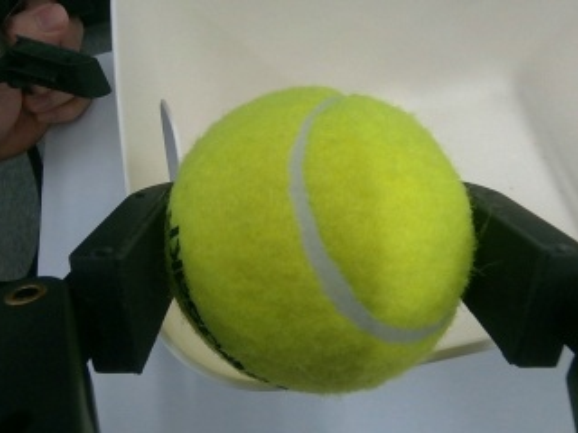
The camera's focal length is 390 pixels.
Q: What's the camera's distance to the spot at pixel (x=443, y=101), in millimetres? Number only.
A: 290
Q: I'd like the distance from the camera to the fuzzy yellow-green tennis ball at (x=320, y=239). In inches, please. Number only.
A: 2.6
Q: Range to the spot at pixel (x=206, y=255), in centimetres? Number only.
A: 7.1
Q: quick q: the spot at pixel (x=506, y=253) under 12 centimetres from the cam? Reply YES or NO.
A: YES
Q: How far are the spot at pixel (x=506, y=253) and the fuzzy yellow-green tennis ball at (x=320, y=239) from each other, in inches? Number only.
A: 1.7
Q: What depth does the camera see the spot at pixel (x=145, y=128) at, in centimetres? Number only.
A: 14.5
